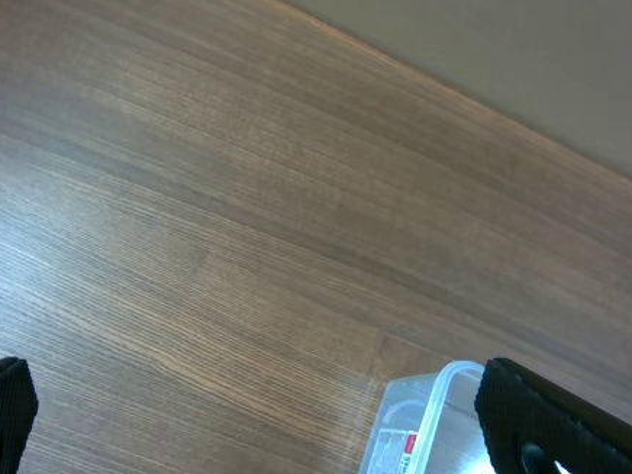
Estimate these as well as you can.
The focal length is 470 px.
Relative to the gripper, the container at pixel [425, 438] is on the right.
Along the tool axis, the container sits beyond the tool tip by 12 centimeters.
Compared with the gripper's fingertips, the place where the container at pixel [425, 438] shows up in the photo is lower.
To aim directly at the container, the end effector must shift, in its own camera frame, down.
